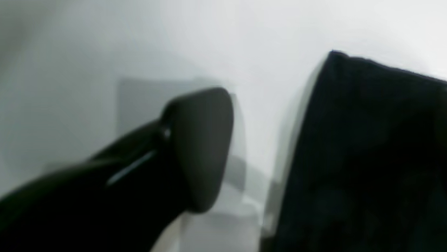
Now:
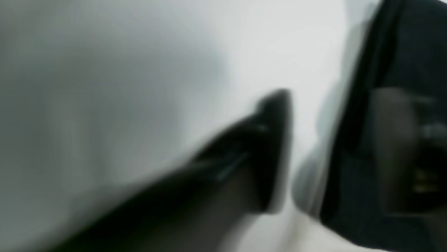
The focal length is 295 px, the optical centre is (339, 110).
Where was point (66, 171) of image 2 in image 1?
out of view
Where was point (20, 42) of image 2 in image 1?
out of view
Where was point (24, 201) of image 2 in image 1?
out of view
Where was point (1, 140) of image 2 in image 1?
out of view
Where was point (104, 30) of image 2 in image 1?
out of view
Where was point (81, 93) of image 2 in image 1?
out of view
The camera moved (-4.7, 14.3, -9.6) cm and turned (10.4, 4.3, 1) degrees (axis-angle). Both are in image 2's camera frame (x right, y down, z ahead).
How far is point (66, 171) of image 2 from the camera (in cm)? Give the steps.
Same point in image 1: out of view, so can't triangulate
Estimated depth ≈ 17.7 cm
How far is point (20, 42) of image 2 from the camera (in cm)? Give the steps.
Same point in image 1: out of view, so can't triangulate
Estimated depth ≈ 18.4 cm
